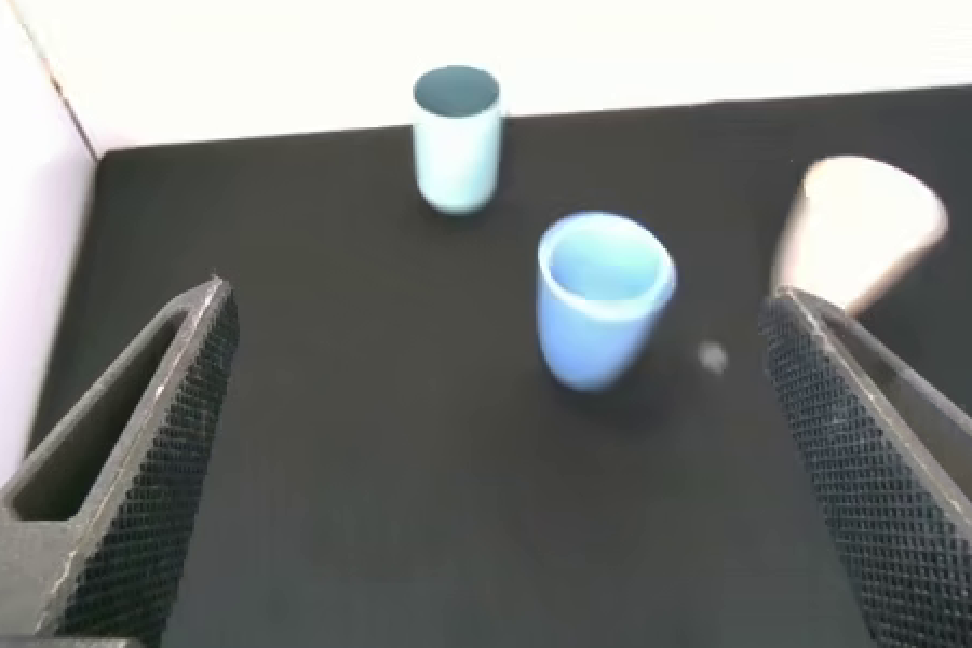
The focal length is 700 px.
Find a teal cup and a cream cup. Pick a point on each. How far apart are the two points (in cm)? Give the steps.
Teal cup: at (456, 139), depth ≈ 50.8 cm
Cream cup: at (862, 225), depth ≈ 42.7 cm
Gap in the image plane ≈ 25.9 cm
Depth gap = 50.8 − 42.7 = 8.1 cm
Distance = √(gap in the image plane² + depth gap²) = √(25.9² + 8.1²) = 27.1 cm
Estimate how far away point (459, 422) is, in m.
0.470
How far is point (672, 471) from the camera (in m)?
0.445
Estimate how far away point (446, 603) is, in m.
0.403
